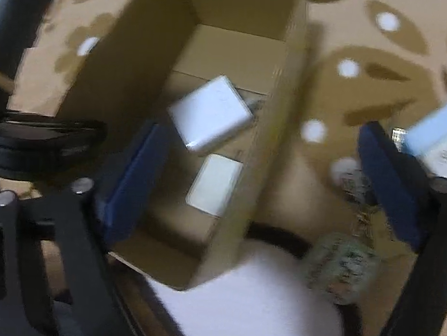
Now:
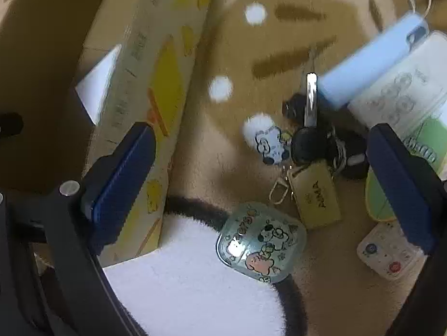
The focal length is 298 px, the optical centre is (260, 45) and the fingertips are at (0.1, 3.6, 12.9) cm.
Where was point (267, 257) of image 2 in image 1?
[345, 280]
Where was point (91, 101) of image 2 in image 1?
[187, 126]
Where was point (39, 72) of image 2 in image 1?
[131, 87]
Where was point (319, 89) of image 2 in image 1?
[405, 142]
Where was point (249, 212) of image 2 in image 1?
[337, 241]
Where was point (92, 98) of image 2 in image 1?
[188, 123]
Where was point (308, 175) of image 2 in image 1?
[382, 213]
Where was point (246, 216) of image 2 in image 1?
[334, 244]
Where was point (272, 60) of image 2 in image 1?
[360, 111]
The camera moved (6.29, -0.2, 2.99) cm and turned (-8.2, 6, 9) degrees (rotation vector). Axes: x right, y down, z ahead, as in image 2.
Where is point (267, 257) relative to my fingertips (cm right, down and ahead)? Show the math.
Match in image 1: (345, 280)
Lens distortion: too large to triangulate
Estimated depth ≈ 15.7 cm
Right of the camera ≈ 0.4 cm
Down from the camera ≈ 13.7 cm
Offset = (right, down, depth) - fingertips = (0.4, 13.7, 15.7) - (0.1, 3.6, 12.9) = (0.3, 10.1, 2.8) cm
Would closing now pinch that exact spot? no
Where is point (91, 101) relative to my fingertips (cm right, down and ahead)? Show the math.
Match in image 1: (187, 126)
Lens distortion: too large to triangulate
Estimated depth ≈ 22.1 cm
Right of the camera ≈ -14.4 cm
Down from the camera ≈ 4.8 cm
Offset = (right, down, depth) - fingertips = (-14.4, 4.8, 22.1) - (0.1, 3.6, 12.9) = (-14.5, 1.2, 9.2) cm
Would closing now pinch that exact spot? no
